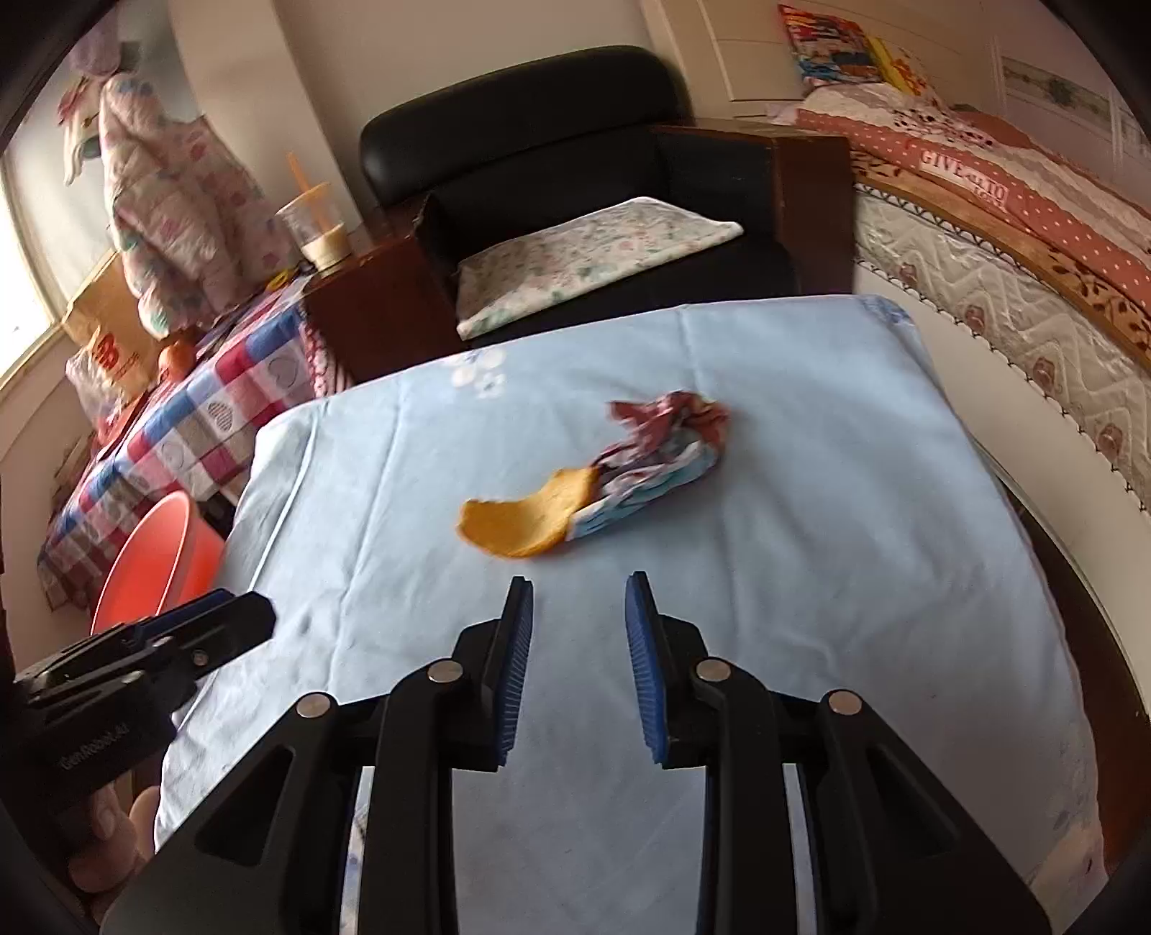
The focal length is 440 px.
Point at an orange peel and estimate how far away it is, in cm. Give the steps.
Location: (529, 522)
Opposite edges: (464, 541), (592, 498)
Apparent span = sqrt((592 - 464)**2 + (541 - 498)**2) = 135 px
Real span ~ 6.3 cm
Depth = focal length * real span / apparent span = 440 * 6.3 / 135 = 20.5 cm
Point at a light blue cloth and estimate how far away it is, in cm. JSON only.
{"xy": [792, 540], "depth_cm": 17.5}
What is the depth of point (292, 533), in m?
0.263
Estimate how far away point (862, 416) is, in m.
0.202
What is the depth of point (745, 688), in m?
0.071
